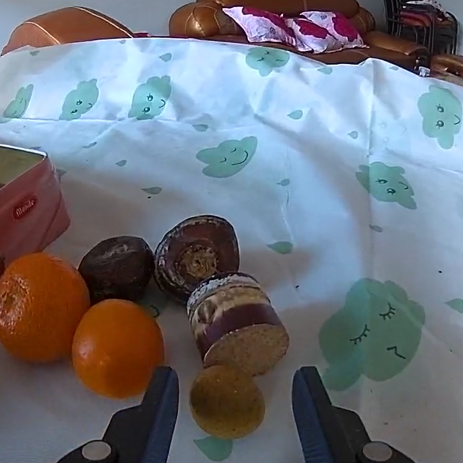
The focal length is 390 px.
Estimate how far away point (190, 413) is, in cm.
14.1
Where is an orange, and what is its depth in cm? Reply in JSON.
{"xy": [41, 295], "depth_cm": 13.6}
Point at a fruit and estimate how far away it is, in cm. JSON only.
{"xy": [226, 399], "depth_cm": 12.5}
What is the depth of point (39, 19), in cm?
110.0
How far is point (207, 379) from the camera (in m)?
0.129
